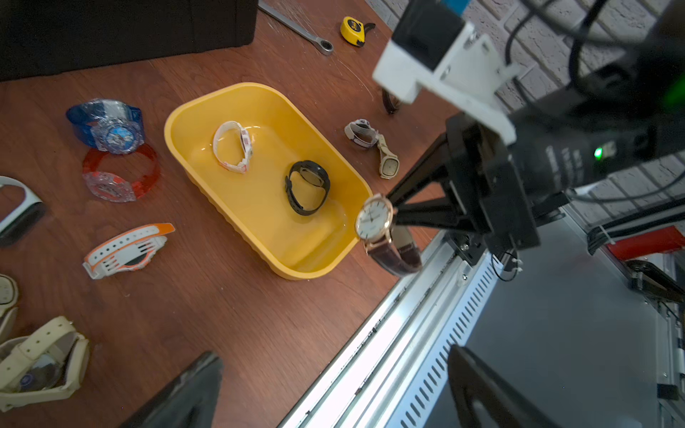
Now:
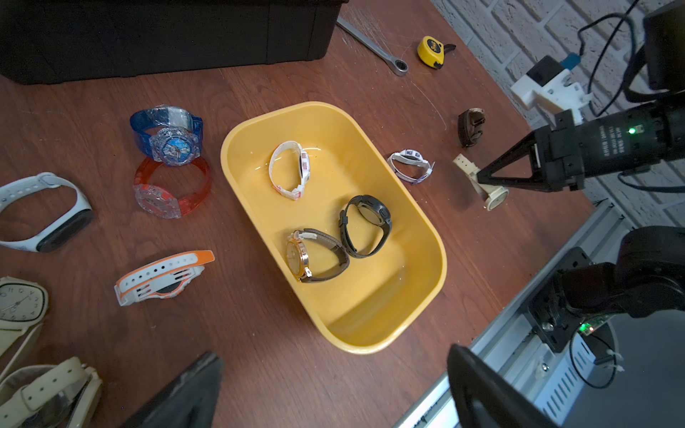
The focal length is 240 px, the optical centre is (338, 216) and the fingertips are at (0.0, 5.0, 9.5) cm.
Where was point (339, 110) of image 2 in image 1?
[271, 89]
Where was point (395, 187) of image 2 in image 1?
[328, 150]
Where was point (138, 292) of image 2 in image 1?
[107, 267]
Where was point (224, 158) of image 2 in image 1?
[169, 139]
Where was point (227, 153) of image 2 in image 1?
[170, 135]
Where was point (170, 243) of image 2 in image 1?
[129, 224]
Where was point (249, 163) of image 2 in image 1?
[194, 145]
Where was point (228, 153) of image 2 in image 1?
[171, 135]
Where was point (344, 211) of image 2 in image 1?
[288, 176]
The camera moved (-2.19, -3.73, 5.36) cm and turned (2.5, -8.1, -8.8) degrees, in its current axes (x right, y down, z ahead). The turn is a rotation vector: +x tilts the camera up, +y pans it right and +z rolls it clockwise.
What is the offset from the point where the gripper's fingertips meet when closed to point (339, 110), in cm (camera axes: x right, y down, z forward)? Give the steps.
Match in image 1: (271, 89)
Lens distortion: small, but non-square pixels can throw off triangulation
Estimated depth ≈ 29.3 cm
Right of the camera ≈ 0.0 cm
Down from the camera ≈ -12.2 cm
Offset = (right, down, depth) − fingertips = (0.0, -12.2, 29.3) − (0.0, 5.0, 9.5) = (0.0, -17.2, 19.8) cm
If I closed now, would that point be between the fingertips? no
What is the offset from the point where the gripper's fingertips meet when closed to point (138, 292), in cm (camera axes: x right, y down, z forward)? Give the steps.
Match in image 1: (107, 267)
Lens distortion: small
Without the rotation = (107, 267) rotated by (-2.5, 8.1, 8.8) degrees = (159, 242)
Disparity in y = 242 − 292 = -50 px
Pixels from centre = 242 − 216 = 26 px
Depth = (focal length × move down − pixels from centre × move ahead) / disparity = (240 × (-3.73) − 26 × 5.36) / (-50) = (-895.2 − 139.36) / (-50) = -1034.56 / (-50) = 20.7 cm
Right of the camera ≈ -17.3 cm
Down from the camera ≈ 6.1 cm
Offset = (right, down, depth) − fingertips = (-17.3, 6.1, 20.7) − (0.0, 5.0, 9.5) = (-17.3, 1.1, 11.2) cm
If I closed now, would that point be between the fingertips? no
